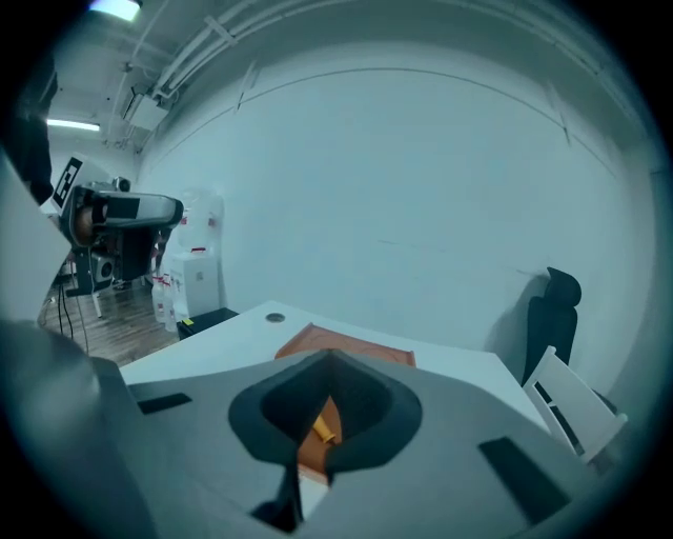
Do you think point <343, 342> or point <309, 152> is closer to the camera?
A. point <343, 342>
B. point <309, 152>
A.

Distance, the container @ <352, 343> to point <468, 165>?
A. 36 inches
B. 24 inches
A.

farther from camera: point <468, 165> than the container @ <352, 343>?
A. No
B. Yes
B.

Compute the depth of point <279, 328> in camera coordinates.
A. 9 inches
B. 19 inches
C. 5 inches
B.

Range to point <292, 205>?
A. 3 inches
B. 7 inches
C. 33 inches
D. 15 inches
C.

